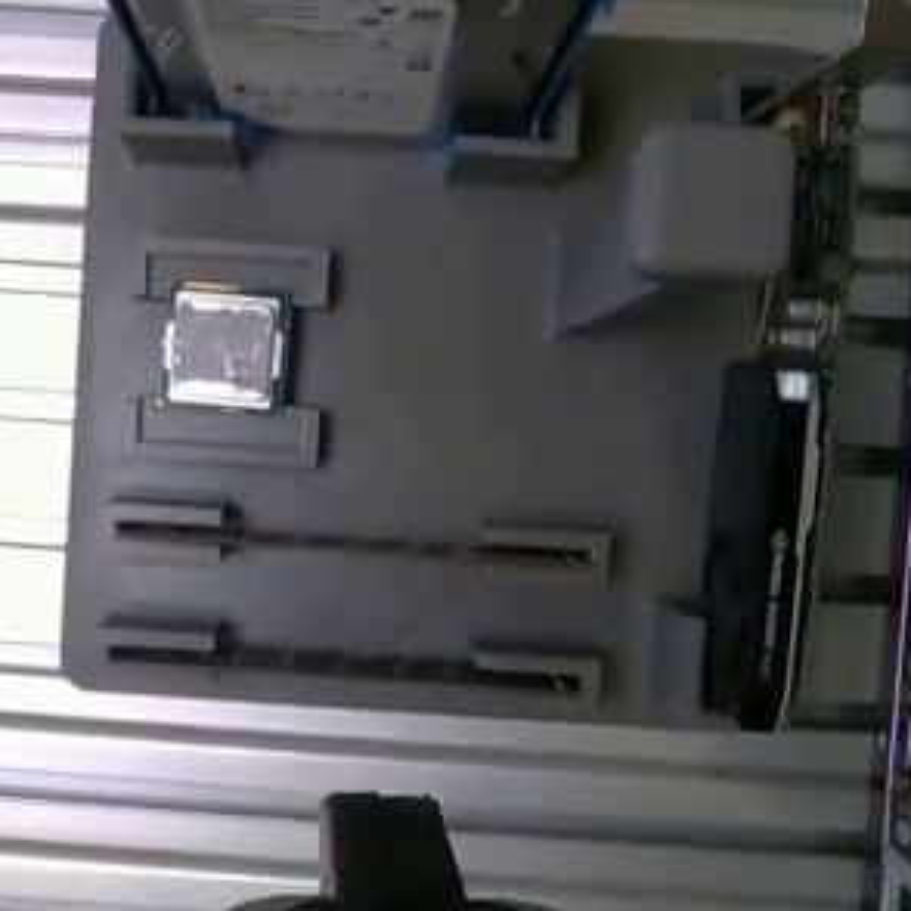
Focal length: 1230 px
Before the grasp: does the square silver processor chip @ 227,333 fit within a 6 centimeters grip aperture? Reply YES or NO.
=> YES
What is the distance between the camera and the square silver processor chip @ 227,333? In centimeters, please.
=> around 35.7 centimeters
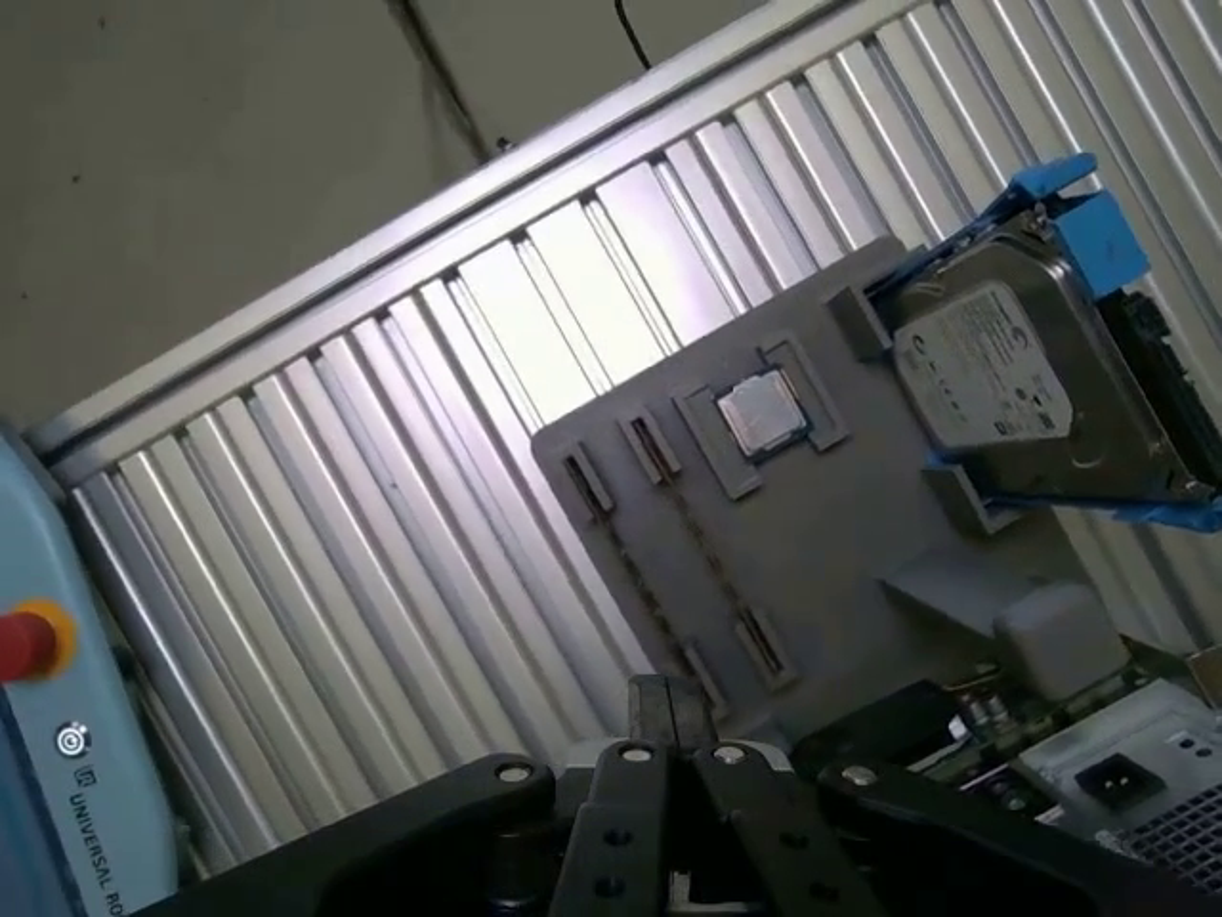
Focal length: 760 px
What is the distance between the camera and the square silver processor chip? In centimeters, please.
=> around 35.4 centimeters
